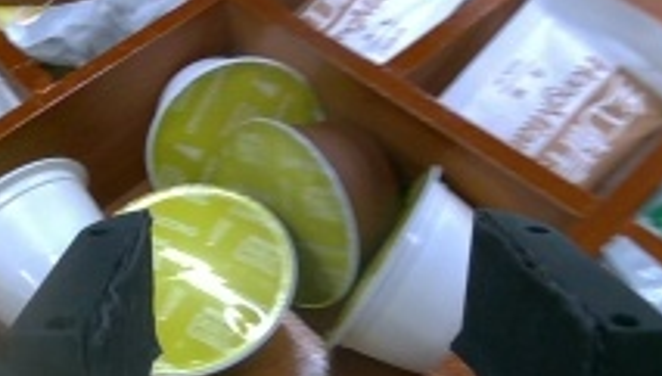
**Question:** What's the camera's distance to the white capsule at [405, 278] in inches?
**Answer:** 5.8 inches.

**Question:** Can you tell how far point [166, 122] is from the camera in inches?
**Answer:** It's roughly 7.2 inches from the lens.

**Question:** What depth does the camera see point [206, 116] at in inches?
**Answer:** Close to 7.4 inches.

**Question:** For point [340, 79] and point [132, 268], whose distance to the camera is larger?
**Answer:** Farther: point [340, 79]

